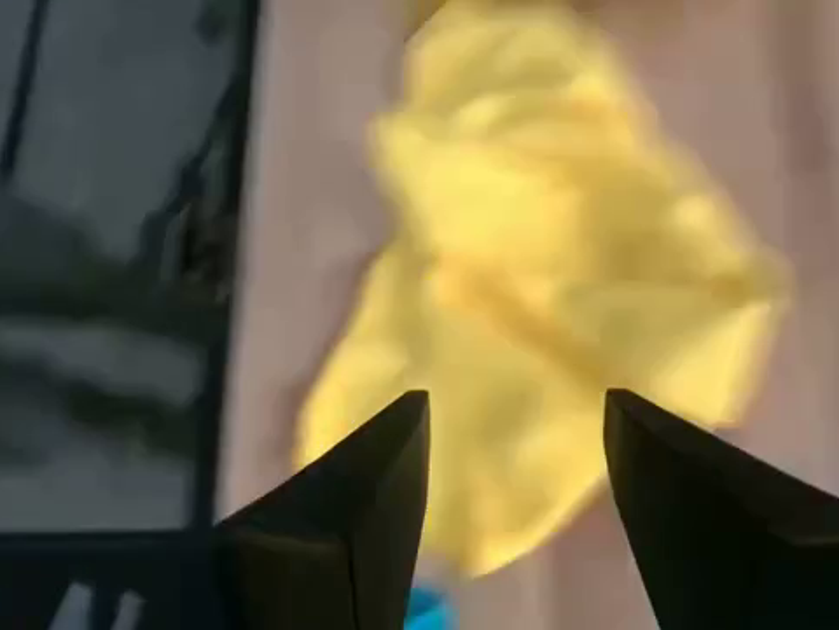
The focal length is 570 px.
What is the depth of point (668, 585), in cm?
8.0
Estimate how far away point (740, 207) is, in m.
0.282
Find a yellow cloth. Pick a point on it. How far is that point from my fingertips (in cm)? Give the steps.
Where the fingertips would meet: pixel (525, 413), depth ≈ 10.9 cm
Yellow cloth: pixel (570, 279), depth ≈ 28.2 cm
Ahead = object depth − fingertip depth = 28.2 − 10.9 = 17.3 cm
Right of the fingertips ≈ 3.9 cm
Down from the fingertips ≈ -3.7 cm
Distance = √(ahead² + right² + down²) = √(17.3² + 3.9² + (-3.7)²) = 18.1 cm
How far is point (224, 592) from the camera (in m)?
0.035
